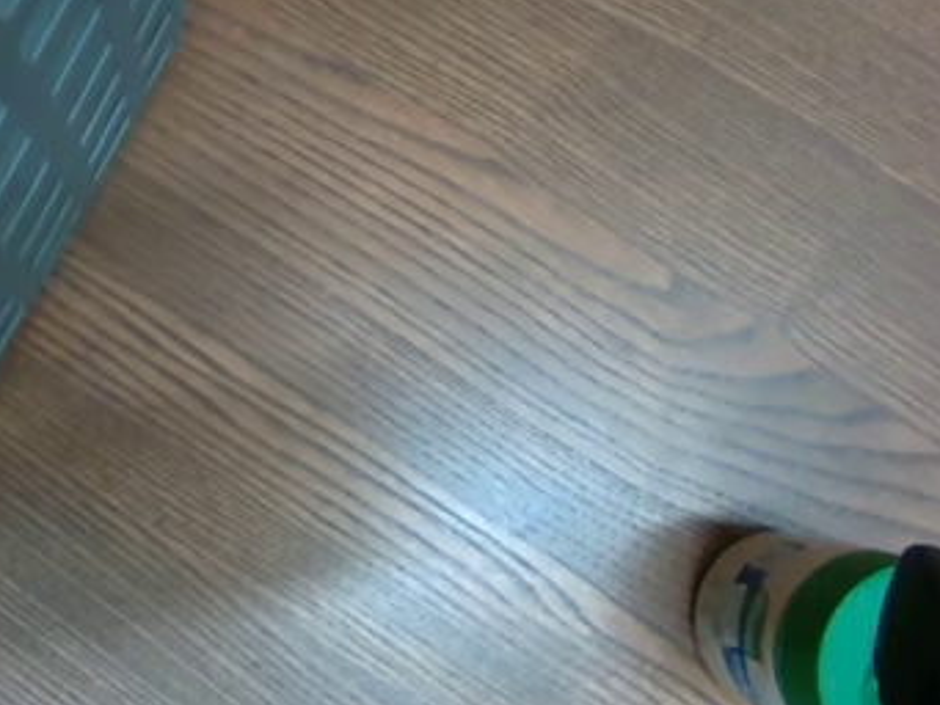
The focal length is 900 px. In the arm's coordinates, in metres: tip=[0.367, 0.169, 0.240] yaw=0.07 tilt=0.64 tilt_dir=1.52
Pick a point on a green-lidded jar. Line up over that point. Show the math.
Green-lidded jar: at (787, 604)
Going straight down, the gripper lands at: (294, 493)
Gap right in the picture ~ 0.150 m
Gap up in the picture ~ -0.031 m
Picture right, in the arm's axes = (cos(yaw), sin(yaw)) = (cos(0.07), sin(0.07)) = (0.998, 0.070)
Picture up, in the arm's axes = (-sin(yaw), cos(yaw)) = (-0.070, 0.998)
Move = gap right * picture right + gap up * picture up = 0.150 * (0.998, 0.070) + (-0.031) * (-0.070, 0.998) = (0.152, -0.020) m
New position = tip + move = (0.367, 0.169) + (0.152, -0.020) = (0.519, 0.149) m
Distance to move = sqrt(0.152**2 + (-0.020)**2) = 0.153 m
Lined up before moving (within 0.02 m)? 0.153 >= 0.02, so no
